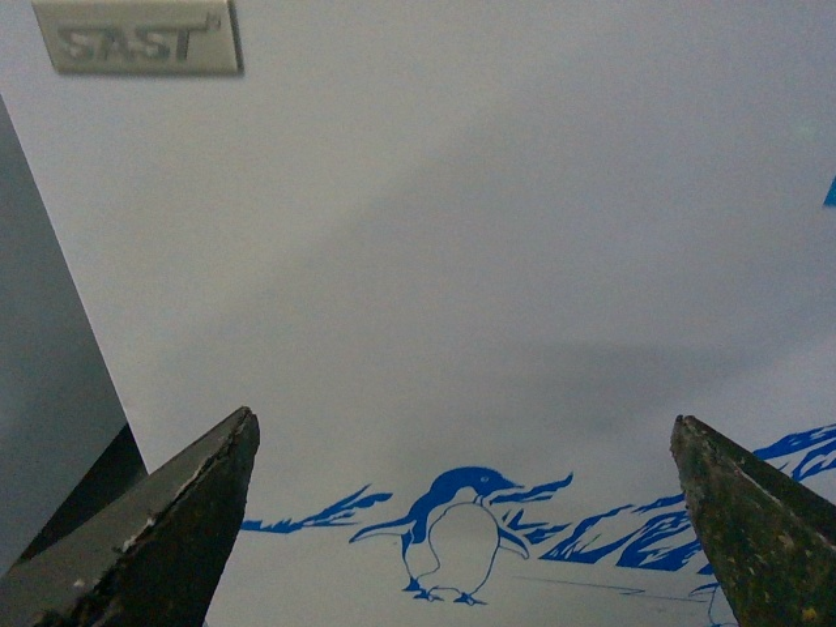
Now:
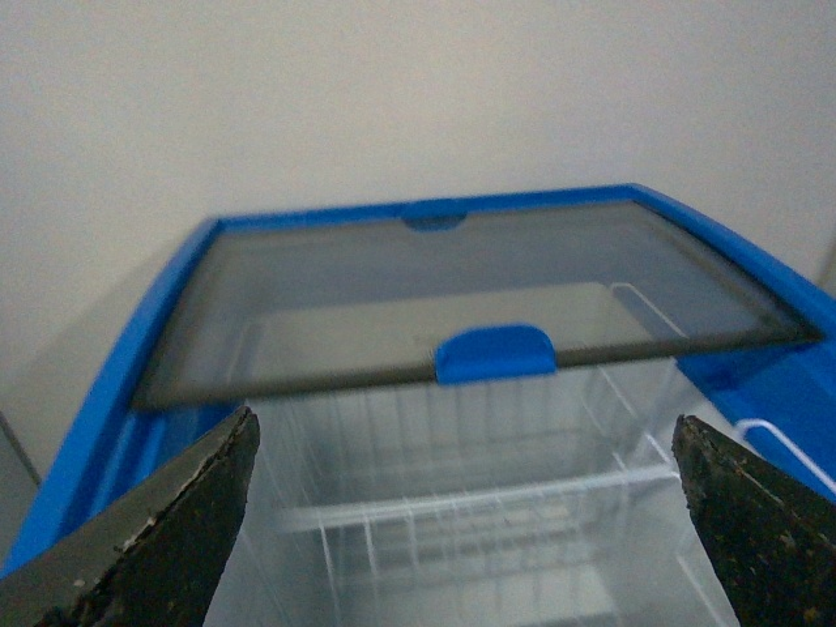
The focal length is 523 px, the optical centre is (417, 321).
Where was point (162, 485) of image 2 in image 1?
on the gripper
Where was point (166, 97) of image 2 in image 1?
out of view
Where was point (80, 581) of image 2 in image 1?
on the gripper
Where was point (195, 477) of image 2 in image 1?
on the gripper
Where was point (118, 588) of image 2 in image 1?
on the gripper
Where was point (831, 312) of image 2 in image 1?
out of view
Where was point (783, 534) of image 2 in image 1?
on the gripper
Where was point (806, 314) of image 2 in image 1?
out of view
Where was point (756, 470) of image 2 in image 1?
on the gripper
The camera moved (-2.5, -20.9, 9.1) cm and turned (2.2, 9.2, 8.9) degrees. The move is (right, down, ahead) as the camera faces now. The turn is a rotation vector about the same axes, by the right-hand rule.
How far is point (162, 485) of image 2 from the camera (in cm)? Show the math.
Match in image 1: it moves with the camera, so can't triangulate
Depth by eye ≈ 7.5 cm
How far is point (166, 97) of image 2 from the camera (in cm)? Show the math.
Match in image 1: out of view, so can't triangulate
Depth by eye ≈ 53.1 cm
